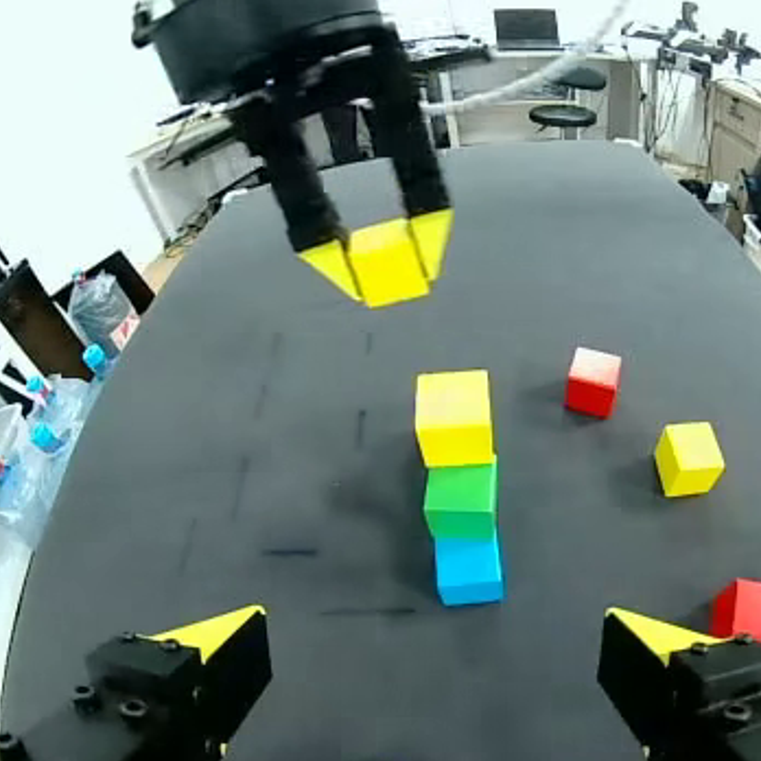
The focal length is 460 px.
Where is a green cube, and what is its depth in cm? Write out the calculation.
Location: (462, 493)
Edges: (460, 466), (460, 539)
Apparent size = 539 - 466 = 73 px
Actual size ≈ 3.3 cm
Distance = focal length · actual size / apparent size = 460 · 3.3 / 73 = 20.8 cm
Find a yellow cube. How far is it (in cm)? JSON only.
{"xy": [689, 464], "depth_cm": 21.8}
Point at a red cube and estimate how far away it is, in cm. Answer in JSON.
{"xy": [593, 381], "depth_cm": 26.0}
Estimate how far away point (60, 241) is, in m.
1.64
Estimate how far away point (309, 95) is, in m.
0.13
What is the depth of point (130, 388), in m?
0.38
